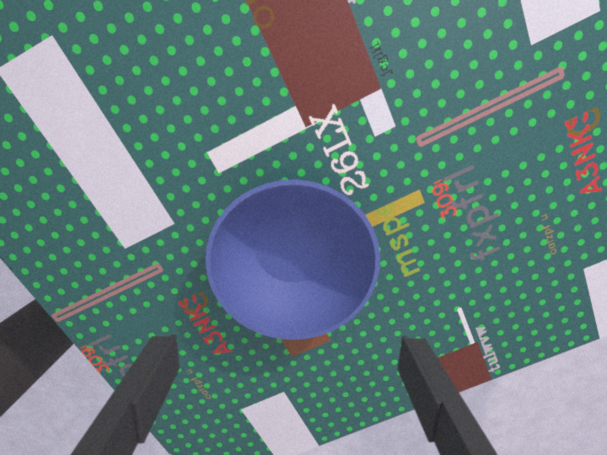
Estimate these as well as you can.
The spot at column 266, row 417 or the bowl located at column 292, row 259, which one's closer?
The bowl located at column 292, row 259.
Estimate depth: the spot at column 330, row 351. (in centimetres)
Approx. 27.4 cm.
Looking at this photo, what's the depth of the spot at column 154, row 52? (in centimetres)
Approx. 20.1 cm.
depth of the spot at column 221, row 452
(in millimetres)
Approx. 307 mm.
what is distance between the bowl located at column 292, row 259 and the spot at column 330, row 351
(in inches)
Approx. 3.7 in.
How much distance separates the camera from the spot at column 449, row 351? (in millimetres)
Approx. 277 mm.
